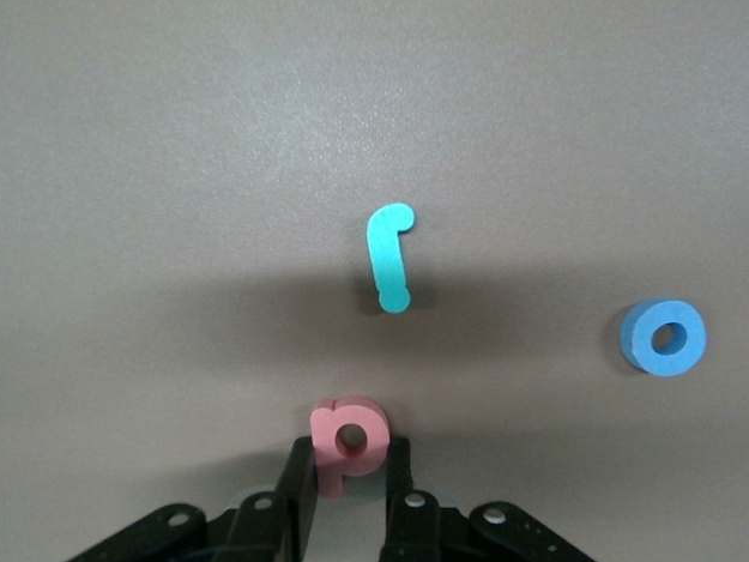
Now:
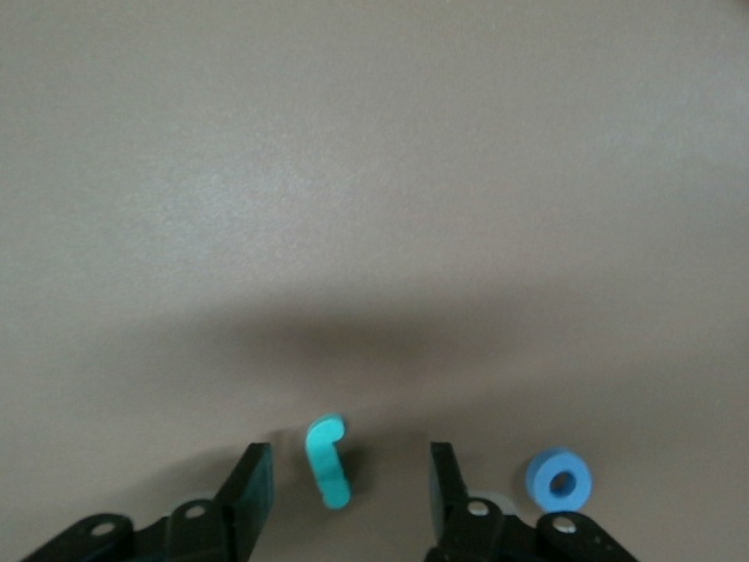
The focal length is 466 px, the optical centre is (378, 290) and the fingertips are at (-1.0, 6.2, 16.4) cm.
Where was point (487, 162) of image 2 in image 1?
out of view
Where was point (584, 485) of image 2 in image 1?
[695, 343]
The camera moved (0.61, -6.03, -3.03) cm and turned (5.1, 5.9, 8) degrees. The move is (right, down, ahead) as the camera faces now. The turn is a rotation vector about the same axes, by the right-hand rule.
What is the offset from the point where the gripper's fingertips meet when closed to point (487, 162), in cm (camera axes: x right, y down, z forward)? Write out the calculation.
Same point in image 1: out of view, so can't triangulate
Depth ≈ 18.3 cm
Right of the camera = (x - centre x) · depth / focal length = (487 - 378) · 18.3 / 466 = 4.3 cm
Down from the camera = (y - centre y) · depth / focal length = (162 - 290) · 18.3 / 466 = -5.0 cm
Offset = (right, down, depth) - fingertips = (4.3, -5.0, 18.3) - (-1.0, 6.2, 16.4) = (5.3, -11.2, 1.9) cm
If I closed now, would that point be between the fingertips? no
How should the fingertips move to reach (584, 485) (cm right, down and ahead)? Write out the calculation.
Same point in image 1: (695, 343)
Lens distortion: small
Without the rotation = (695, 343) rotated by (-5.1, -5.9, -8) degrees = (639, 341)
Disparity in y = 341 - 485 = -144 px
Pixels from centre = 341 - 290 = 51 px
Depth = (focal length · move down - pixels from centre · move ahead) / disparity = (466 · (-6.03) - 51 · (-3.03)) / (-144) = (-2809.98 - (-154.53)) / (-144) = -2655.45 / (-144) = 18.4 cm
Right of the camera = (x - centre x) · depth / focal length = (584 - 378) · 18.4 / 466 = 8.1 cm
Down from the camera = (y - centre y) · depth / focal length = (485 - 290) · 18.4 / 466 = 7.7 cm
Offset = (right, down, depth) - fingertips = (8.1, 7.7, 18.4) - (-1.0, 6.2, 16.4) = (9.1, 1.5, 2.0) cm
If I closed now, would that point be between the fingertips? no
